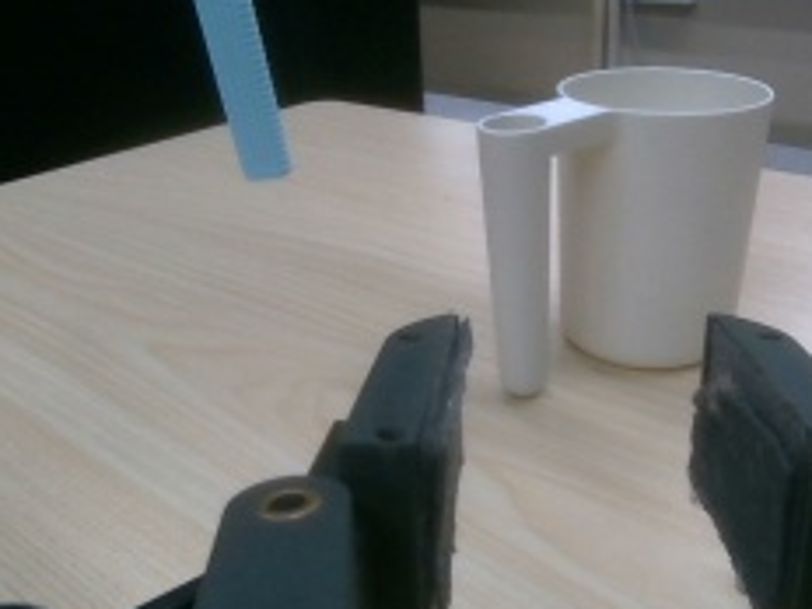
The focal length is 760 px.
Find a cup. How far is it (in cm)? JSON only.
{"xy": [652, 134], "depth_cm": 24.0}
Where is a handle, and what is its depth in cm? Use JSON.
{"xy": [526, 134], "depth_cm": 22.2}
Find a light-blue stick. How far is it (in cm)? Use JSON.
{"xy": [253, 113], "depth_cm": 18.5}
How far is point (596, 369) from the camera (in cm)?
29.3
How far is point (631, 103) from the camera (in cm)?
30.4
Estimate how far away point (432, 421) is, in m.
0.076
